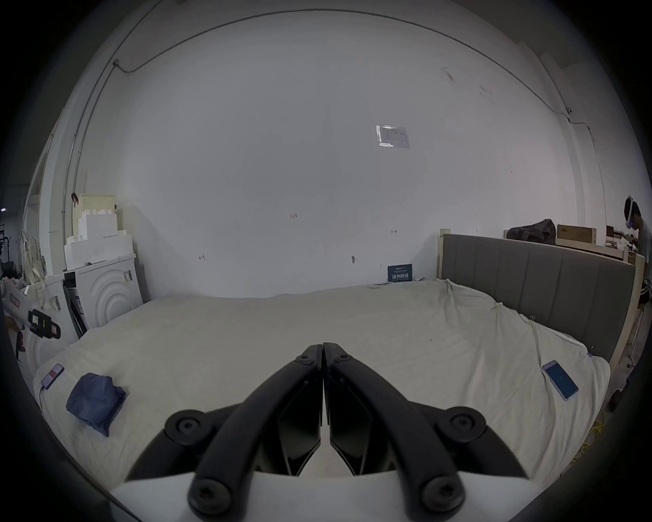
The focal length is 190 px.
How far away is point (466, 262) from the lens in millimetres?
849

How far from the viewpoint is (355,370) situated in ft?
0.243

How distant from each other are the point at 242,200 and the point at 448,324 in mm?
1210

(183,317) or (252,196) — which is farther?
(252,196)

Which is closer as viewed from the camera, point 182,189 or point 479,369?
point 479,369

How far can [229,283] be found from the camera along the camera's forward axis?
3.713ft

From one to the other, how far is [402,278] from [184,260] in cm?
146.7

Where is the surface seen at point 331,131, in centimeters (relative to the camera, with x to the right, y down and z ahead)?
(3.5, -80.2, 101.5)

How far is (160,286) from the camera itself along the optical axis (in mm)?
1105

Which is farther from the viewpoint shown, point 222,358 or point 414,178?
point 414,178

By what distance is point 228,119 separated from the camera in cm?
94.4

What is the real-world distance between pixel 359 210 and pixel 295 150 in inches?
20.94

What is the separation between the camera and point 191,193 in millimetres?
1019

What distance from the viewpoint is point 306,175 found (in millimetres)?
1058

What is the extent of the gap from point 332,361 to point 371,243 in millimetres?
1112

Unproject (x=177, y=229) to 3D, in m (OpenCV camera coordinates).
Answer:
(-1.014, -0.215, 1.051)

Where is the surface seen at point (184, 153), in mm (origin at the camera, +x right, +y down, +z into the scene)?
(-984, -750, 959)

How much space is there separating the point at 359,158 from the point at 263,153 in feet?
1.919

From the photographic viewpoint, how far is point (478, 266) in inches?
29.62

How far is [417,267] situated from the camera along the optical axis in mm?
1194

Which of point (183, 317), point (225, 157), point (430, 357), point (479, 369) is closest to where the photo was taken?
point (479, 369)

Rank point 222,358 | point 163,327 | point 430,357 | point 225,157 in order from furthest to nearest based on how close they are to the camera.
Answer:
1. point 225,157
2. point 163,327
3. point 222,358
4. point 430,357

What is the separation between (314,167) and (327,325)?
0.868m
